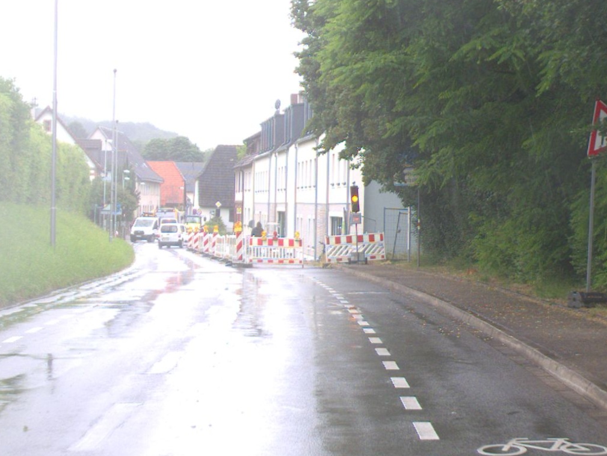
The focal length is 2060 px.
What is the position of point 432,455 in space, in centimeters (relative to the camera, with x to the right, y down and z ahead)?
(79, 138, 1259)

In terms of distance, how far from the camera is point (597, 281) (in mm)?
34962

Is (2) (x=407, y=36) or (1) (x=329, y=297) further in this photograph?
(1) (x=329, y=297)

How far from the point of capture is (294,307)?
74.0 metres

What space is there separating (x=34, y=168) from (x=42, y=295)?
1477 inches

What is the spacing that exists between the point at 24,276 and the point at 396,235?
1478 inches

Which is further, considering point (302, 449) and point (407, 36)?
point (407, 36)

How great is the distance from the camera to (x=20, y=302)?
111 feet

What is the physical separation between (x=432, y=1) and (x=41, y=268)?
12.2 metres

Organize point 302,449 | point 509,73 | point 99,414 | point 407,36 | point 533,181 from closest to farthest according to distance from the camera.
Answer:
point 302,449
point 99,414
point 407,36
point 509,73
point 533,181

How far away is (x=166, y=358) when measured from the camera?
20304 mm

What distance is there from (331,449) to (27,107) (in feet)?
195

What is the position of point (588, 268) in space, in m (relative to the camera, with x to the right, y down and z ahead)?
(4.94, 0.69, 35.65)

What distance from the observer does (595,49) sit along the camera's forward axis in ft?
91.4

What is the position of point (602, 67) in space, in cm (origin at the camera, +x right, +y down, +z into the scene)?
(373, -199, 2565)

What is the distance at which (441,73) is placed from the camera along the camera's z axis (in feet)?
114

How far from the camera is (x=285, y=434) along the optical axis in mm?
13769

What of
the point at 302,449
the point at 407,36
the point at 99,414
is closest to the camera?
the point at 302,449

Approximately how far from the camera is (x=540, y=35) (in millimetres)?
28093

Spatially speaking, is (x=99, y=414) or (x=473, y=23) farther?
(x=473, y=23)

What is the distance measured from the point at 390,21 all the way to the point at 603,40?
3674 mm

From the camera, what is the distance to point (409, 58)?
3304cm

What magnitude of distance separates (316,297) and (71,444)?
60391mm
